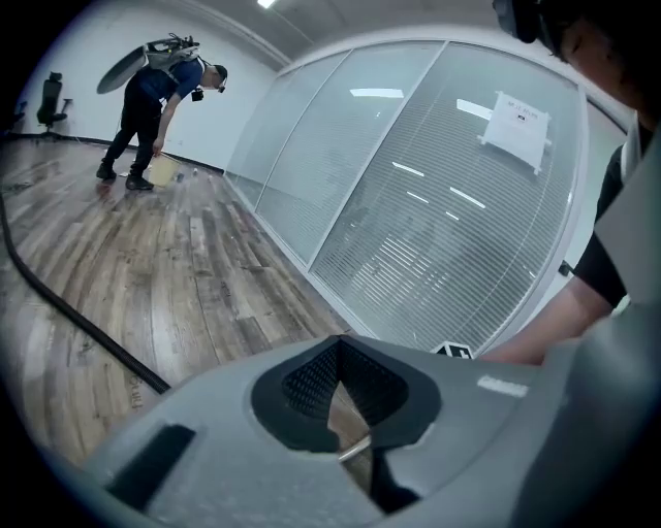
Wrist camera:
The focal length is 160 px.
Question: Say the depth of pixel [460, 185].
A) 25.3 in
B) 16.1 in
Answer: A)

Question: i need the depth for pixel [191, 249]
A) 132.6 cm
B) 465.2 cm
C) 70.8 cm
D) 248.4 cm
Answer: C)

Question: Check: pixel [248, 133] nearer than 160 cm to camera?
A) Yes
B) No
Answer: B)

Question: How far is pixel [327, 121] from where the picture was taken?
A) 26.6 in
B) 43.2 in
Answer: B)

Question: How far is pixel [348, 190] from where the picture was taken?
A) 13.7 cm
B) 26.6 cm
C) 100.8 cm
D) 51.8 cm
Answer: C)

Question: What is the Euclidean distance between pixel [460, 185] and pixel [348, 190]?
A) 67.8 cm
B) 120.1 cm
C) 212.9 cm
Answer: A)

